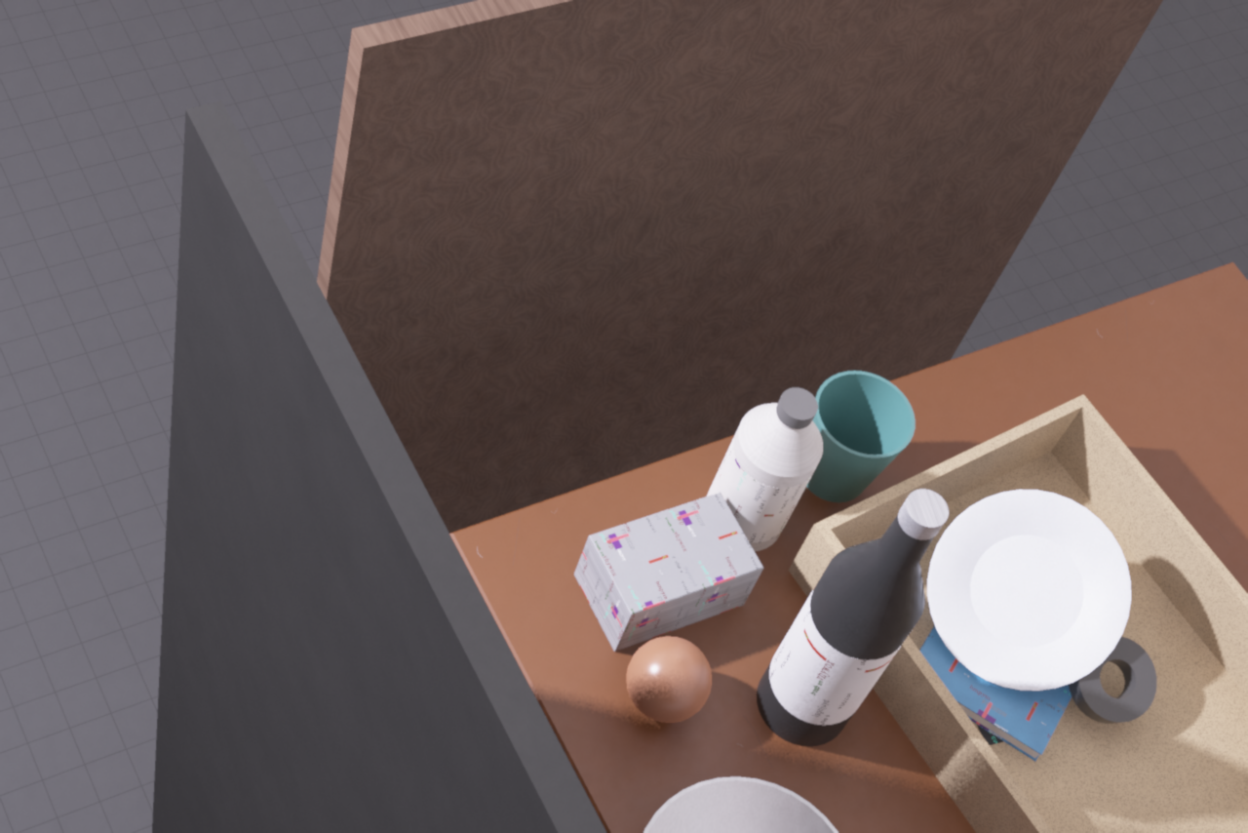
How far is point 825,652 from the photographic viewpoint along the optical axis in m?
1.463

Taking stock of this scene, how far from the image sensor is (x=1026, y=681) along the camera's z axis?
5.306 feet

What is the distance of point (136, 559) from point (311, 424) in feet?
4.218

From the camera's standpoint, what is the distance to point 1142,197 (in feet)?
9.506

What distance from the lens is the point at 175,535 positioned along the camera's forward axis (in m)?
1.390

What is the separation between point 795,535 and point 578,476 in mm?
572

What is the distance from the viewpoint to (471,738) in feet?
3.095

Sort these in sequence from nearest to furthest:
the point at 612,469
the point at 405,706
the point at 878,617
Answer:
the point at 405,706 < the point at 878,617 < the point at 612,469

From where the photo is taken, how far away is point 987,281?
232.4 cm

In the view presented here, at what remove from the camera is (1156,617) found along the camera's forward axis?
5.614 feet

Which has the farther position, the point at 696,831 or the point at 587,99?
the point at 587,99

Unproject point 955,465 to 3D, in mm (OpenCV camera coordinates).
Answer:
(275, 41, 1665)

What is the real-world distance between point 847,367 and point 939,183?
13.11 inches

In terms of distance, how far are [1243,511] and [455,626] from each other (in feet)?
3.555

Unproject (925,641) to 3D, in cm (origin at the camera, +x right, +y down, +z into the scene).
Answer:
(24.6, 18.3, 163.3)

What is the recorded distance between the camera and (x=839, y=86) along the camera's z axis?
1.807 metres

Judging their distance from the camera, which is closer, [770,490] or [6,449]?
[770,490]

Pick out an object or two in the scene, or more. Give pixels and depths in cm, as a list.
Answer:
- cup (860, 427): 171.9 cm
